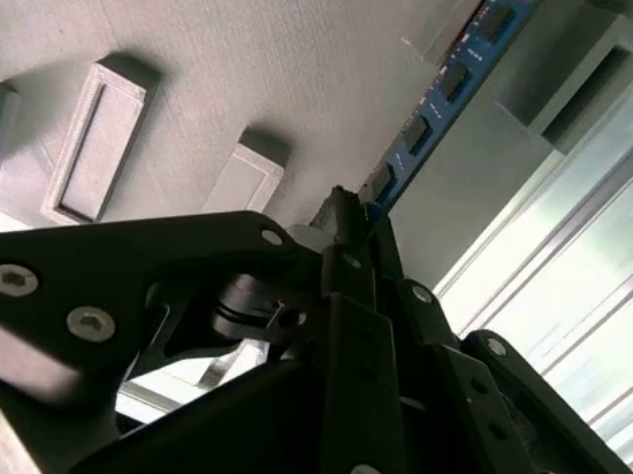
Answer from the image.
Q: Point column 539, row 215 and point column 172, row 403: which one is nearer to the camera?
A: point column 539, row 215
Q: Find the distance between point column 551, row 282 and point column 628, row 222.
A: about 3 cm
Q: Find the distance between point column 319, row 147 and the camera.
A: about 18 cm
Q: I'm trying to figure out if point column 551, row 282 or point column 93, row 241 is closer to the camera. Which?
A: point column 93, row 241
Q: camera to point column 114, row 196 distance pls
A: about 19 cm
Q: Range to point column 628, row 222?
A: about 19 cm
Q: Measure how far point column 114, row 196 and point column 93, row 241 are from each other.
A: about 11 cm
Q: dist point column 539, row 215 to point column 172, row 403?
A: about 18 cm
